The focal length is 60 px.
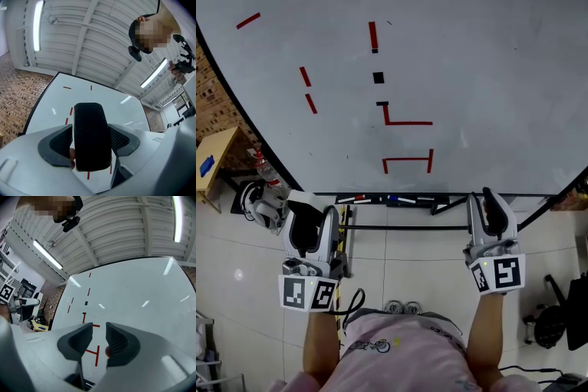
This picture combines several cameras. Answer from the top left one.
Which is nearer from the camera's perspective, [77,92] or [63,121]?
[63,121]

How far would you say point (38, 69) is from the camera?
3.624 ft

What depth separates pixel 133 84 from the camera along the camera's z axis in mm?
2138

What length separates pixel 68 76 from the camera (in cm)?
47.3

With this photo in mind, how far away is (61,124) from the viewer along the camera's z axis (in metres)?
0.256

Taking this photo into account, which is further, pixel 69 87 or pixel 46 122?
pixel 69 87

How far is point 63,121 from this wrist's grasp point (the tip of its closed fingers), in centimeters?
25.1

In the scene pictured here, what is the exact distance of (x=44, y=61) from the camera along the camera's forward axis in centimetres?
120.0

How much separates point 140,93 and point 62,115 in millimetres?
3352

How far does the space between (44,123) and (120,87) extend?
7.914 feet

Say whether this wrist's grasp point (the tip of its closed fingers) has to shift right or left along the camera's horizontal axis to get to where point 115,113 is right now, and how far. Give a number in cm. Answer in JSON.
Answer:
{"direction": "right", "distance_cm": 15.1}

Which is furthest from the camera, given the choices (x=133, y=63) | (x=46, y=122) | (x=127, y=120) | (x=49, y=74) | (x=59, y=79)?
(x=133, y=63)

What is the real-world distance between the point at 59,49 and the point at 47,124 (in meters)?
1.842

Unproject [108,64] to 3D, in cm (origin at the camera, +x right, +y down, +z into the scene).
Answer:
(32.8, -97.2, 155.1)

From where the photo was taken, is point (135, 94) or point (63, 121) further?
point (135, 94)

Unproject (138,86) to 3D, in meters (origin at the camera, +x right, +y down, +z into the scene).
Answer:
(1.696, -0.479, 2.221)

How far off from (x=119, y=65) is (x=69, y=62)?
4.928 ft

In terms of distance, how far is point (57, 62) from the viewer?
52.90 inches

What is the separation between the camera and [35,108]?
0.218 m

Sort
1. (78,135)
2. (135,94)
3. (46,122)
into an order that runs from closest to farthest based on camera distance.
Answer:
(78,135), (46,122), (135,94)

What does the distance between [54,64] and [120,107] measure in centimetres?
212.4

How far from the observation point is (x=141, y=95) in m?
2.701

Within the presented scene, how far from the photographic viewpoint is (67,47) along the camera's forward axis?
1065 millimetres

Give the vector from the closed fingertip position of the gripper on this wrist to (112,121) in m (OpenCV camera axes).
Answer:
(0.118, 0.120, 0.305)

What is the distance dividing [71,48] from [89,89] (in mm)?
1475

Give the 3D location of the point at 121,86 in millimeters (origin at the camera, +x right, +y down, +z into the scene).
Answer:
(935, -441, 2224)

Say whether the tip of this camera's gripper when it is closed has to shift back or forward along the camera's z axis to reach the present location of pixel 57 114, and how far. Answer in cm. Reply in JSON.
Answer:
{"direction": "forward", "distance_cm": 16.3}
